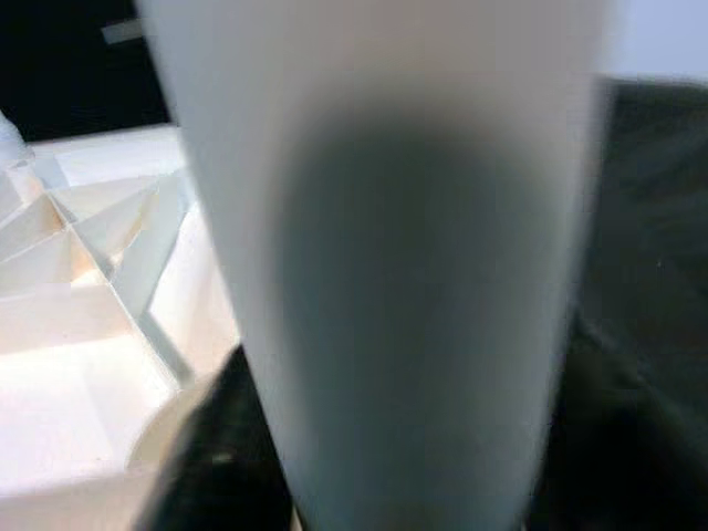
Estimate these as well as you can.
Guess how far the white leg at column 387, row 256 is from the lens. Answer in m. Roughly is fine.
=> Its depth is about 0.05 m.
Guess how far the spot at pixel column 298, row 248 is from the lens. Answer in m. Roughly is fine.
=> Its depth is about 0.05 m.
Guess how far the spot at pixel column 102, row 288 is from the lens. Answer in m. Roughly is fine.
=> Its depth is about 0.25 m.
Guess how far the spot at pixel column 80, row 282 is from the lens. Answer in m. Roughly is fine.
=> Its depth is about 0.26 m.
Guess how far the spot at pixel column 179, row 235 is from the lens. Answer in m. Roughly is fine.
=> Its depth is about 0.31 m.
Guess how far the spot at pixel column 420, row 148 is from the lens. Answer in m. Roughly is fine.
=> Its depth is about 0.04 m.
